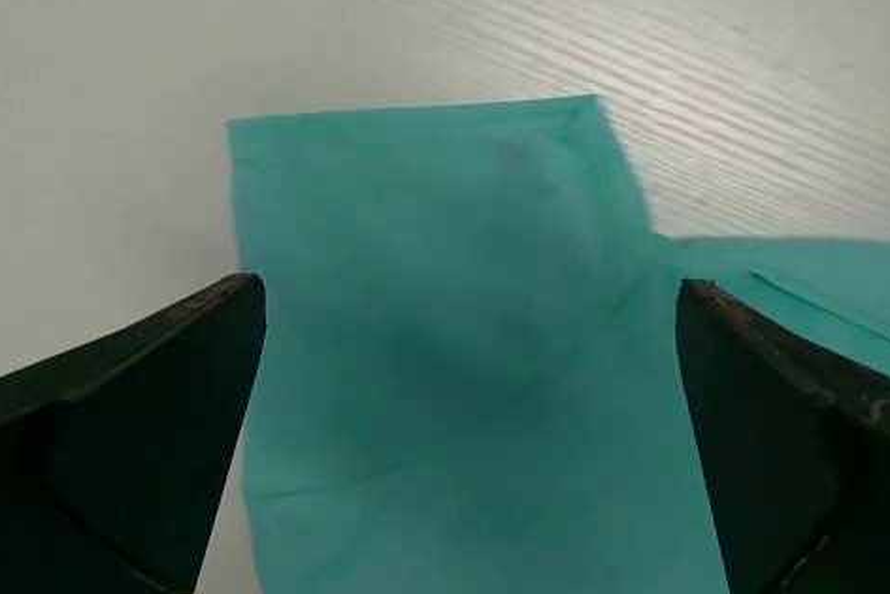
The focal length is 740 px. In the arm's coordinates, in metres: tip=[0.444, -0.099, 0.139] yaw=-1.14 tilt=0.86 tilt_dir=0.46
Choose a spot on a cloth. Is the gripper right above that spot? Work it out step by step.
Cloth: at (472, 472)
Where the gripper would land: (490, 248)
Error right in the picture ~ -0.008 m
Error up in the picture ~ -0.083 m
Picture right, in the arm's axes = (cos(yaw), sin(yaw)) = (cos(-1.14), sin(-1.14)) = (0.418, -0.909)
Picture up, in the arm's axes = (-sin(yaw), cos(yaw)) = (0.909, 0.418)
Move = error right * picture right + error up * picture up = -0.008 * (0.418, -0.909) + (-0.083) * (0.909, 0.418) = (-0.079, -0.027) m
Goal = tip + move = (0.444, -0.099) + (-0.079, -0.027) = (0.365, -0.126) m
Distance to move = sqrt((-0.079)**2 + (-0.027)**2) = 0.083 m
Lined up (within 0.02 m)? 0.083 >= 0.02, so no
